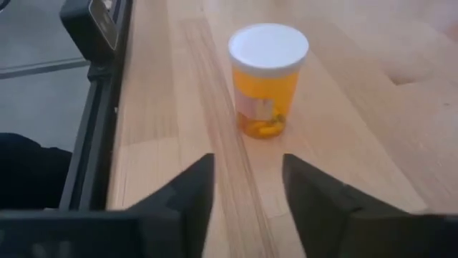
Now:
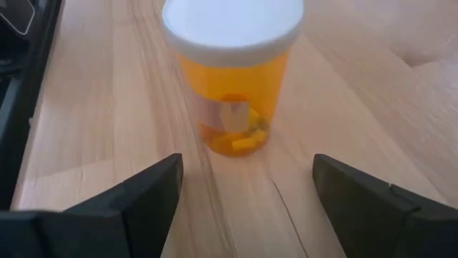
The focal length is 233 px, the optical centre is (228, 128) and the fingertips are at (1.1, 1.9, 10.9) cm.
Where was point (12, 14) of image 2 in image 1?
[108, 36]
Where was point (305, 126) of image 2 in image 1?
[311, 124]
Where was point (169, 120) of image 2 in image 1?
[215, 113]
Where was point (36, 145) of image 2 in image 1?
[125, 123]
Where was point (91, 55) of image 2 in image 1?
[156, 66]
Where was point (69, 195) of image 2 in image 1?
[151, 156]
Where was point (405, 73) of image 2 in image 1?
[390, 89]
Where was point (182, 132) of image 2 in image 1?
[225, 122]
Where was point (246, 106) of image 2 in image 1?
[272, 104]
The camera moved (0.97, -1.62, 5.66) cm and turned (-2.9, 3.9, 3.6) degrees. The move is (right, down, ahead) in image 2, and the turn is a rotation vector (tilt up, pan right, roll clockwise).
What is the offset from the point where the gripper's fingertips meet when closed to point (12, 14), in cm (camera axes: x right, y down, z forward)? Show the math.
Match in image 1: (108, 36)
Lens distortion: small
Corrected for the turn = (108, 36) rotated by (2.9, -3.9, -3.6) degrees = (78, 27)
Shift in x = 78 − 12 = 66 px
Pixels from centre = 78 − 228 = -150 px
Depth = (focal length × move right − pixels from centre × move ahead) ÷ shift = (233 × 0.97 − (-150) × 5.66) ÷ 66 = (226.01 − (-849)) ÷ 66 = 1075.01 ÷ 66 = 16.3 cm
Right of the camera ≈ -15.3 cm
Down from the camera ≈ -8.1 cm
From the fingertips = (right, down, depth) − fingertips = (-15.3, -8.1, 16.3) − (1.1, 1.9, 10.9) = (-16.4, -10.0, 5.4) cm
Between the fingers? no
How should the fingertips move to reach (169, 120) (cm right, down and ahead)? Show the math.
Match in image 1: (215, 113)
Lens distortion: small
Corrected for the turn = (215, 113) rotated by (2.9, -3.9, -3.6) degrees = (198, 102)
Shift in x = 198 − 169 = 29 px
Pixels from centre = 198 − 228 = -30 px
Depth = (focal length × move right − pixels from centre × move ahead) ÷ shift = (233 × 0.97 − (-30) × 5.66) ÷ 29 = (226.01 − (-169.8)) ÷ 29 = 395.81 ÷ 29 = 13.6 cm
Right of the camera = (x − centre x) × depth ÷ focal length = (169 − 228) × 13.6 ÷ 233 = -3.4 cm
Down from the camera = (y − centre y) × depth ÷ focal length = (120 − 128) × 13.6 ÷ 233 = -0.5 cm
From the fingertips = (right, down, depth) − fingertips = (-3.4, -0.5, 13.6) − (1.1, 1.9, 10.9) = (-4.5, -2.4, 2.7) cm
Between the fingers? no
